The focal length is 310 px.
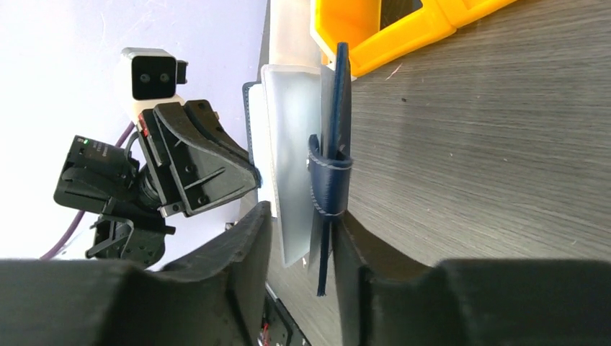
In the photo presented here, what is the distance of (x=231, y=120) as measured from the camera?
746 mm

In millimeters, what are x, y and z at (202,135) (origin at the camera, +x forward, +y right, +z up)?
(263, -89, 33)

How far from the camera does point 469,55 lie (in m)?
0.251

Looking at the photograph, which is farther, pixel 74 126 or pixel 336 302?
pixel 74 126

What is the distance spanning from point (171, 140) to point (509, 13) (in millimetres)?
281

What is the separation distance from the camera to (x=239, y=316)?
0.080 meters

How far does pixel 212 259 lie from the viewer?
7.9cm

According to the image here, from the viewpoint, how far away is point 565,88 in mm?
193

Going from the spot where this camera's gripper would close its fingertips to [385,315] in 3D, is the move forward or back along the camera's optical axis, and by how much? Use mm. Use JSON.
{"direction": "back", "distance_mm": 94}

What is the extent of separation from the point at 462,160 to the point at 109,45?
659 millimetres

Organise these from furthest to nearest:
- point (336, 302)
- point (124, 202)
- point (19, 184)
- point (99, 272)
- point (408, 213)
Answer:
1. point (19, 184)
2. point (336, 302)
3. point (124, 202)
4. point (408, 213)
5. point (99, 272)

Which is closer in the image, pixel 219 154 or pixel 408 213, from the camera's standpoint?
pixel 219 154

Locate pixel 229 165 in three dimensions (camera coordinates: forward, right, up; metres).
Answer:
(0.239, -0.060, 0.007)

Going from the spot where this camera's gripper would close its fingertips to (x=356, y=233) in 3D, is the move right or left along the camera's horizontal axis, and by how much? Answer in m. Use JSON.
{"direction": "right", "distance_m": 0.019}

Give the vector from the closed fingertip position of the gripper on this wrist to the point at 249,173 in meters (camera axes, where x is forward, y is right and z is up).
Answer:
(0.077, -0.039, 0.017)

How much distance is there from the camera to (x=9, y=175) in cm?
57.9

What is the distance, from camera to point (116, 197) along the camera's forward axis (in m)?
0.310

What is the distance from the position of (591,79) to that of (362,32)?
20.3 centimetres

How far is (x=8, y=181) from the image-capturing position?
0.581 meters

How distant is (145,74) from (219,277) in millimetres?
270

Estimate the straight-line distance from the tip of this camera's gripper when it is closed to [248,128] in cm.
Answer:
9.8

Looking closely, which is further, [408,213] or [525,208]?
[408,213]

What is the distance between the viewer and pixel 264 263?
0.413ft

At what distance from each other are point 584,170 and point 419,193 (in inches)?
4.84

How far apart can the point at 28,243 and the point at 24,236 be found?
1.7 cm

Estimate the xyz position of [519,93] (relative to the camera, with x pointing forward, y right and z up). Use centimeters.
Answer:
(21.7, 14.9, 5.7)

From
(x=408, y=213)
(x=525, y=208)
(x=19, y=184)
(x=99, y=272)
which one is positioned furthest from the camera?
(x=19, y=184)
